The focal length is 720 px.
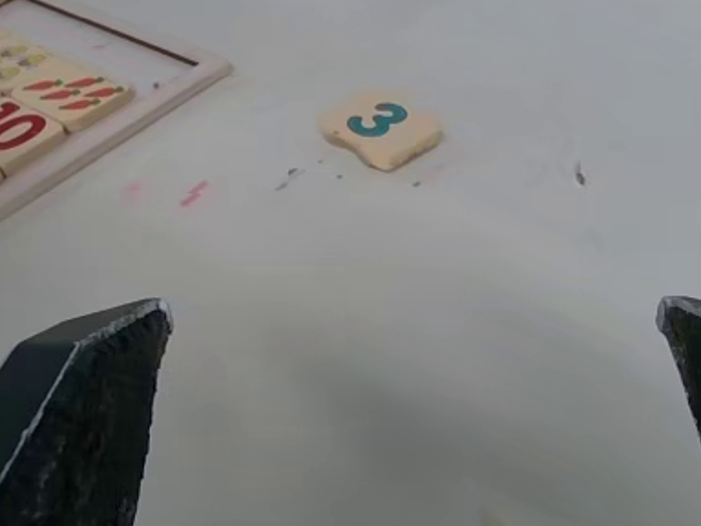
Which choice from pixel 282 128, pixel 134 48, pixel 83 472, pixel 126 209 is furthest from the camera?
pixel 134 48

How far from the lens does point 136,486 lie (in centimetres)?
8.6

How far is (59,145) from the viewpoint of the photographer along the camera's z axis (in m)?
0.236

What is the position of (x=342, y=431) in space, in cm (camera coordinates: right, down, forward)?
(-0.2, 3.7, 15.7)

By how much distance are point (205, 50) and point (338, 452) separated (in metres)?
0.183

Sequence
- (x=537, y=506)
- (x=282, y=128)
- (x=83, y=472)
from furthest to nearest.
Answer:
(x=282, y=128) > (x=537, y=506) > (x=83, y=472)

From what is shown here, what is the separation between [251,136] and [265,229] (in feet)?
0.153

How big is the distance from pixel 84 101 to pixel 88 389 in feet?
0.650

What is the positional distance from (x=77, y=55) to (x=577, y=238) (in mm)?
201

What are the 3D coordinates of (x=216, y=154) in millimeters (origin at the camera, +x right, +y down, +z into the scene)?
(-44, -35, 233)

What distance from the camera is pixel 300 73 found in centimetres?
26.6

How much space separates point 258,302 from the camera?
0.609 ft

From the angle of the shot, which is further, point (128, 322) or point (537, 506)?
point (537, 506)

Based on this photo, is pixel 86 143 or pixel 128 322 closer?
pixel 128 322

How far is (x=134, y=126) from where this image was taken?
243 mm

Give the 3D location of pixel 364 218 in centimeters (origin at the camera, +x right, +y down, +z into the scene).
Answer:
(0.4, -1.3, 20.8)

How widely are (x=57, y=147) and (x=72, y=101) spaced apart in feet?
0.071

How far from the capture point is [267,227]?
207mm

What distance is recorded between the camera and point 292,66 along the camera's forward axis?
0.884ft

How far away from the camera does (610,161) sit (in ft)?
0.730

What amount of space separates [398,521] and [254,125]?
0.147 metres

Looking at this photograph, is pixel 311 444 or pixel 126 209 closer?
pixel 311 444

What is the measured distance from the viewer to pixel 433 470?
5.92 inches
